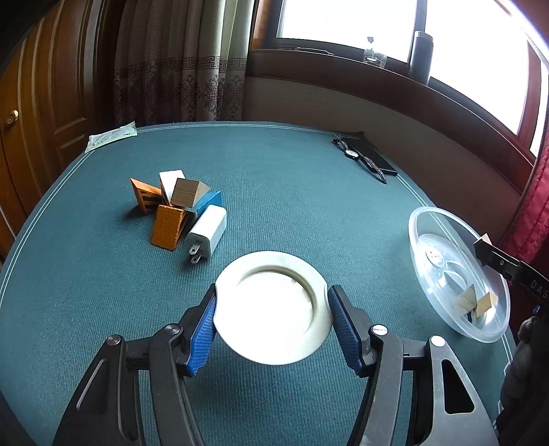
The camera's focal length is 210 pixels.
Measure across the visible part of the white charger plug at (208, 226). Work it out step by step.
Real span ~ 6.0 cm
Opposite edges: (190, 262), (220, 206)
Apparent span = sqrt((220 - 190)**2 + (262 - 206)**2) = 64 px
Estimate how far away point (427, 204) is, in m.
0.338
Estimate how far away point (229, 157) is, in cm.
34.1
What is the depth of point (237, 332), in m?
0.091
